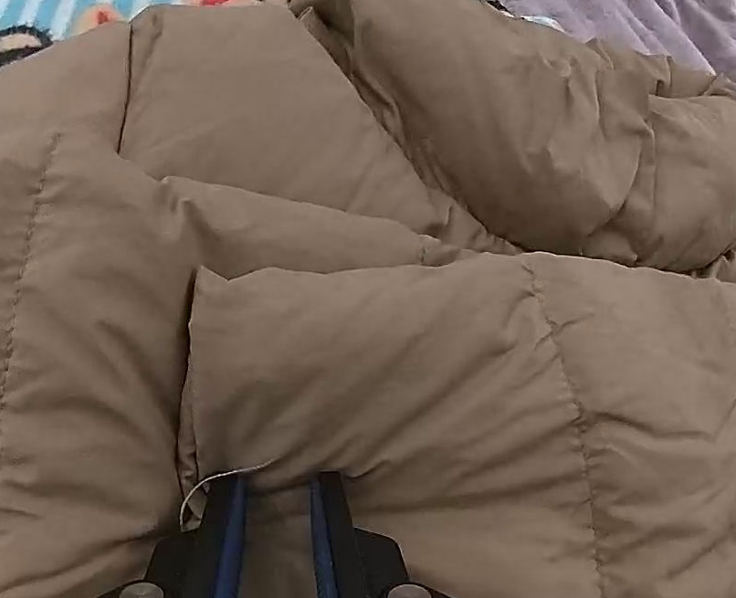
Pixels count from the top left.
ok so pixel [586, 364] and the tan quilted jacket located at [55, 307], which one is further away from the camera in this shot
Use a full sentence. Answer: Comparing pixel [586, 364] with the tan quilted jacket located at [55, 307], the object at greater depth is pixel [586, 364].
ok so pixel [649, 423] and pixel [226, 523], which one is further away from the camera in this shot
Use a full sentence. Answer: Comparing pixel [649, 423] with pixel [226, 523], the object at greater depth is pixel [649, 423].
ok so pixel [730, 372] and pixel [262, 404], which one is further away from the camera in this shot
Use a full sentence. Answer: Comparing pixel [730, 372] with pixel [262, 404], the object at greater depth is pixel [730, 372].
